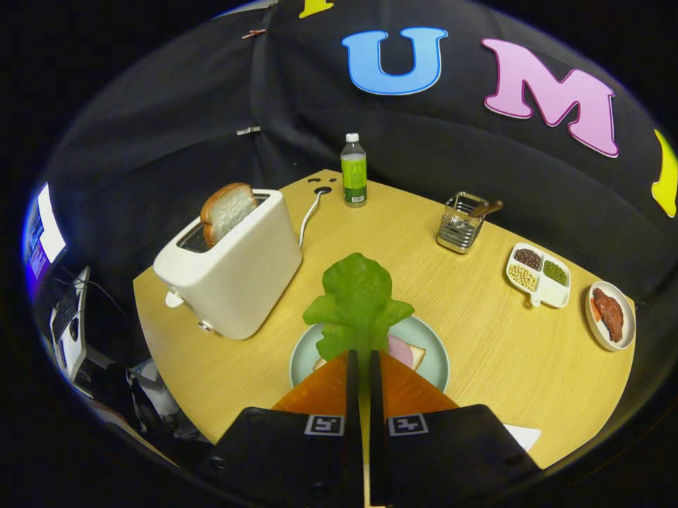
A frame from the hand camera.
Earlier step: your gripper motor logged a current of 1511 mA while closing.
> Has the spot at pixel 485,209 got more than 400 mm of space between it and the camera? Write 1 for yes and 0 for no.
0
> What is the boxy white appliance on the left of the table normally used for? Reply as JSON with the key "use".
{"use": "toasting bread"}
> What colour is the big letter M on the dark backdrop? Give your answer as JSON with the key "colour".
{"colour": "pink"}
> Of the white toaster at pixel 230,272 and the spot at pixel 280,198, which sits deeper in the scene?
The spot at pixel 280,198
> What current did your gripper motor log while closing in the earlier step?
Your gripper motor logged a current of 1511 mA.
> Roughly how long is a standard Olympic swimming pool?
A standard Olympic swimming pool is 50 metres long.
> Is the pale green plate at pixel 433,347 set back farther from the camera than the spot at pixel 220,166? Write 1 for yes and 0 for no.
0
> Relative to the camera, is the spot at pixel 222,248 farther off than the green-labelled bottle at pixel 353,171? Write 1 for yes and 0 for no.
0
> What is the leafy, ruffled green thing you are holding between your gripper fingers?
A lettuce leaf
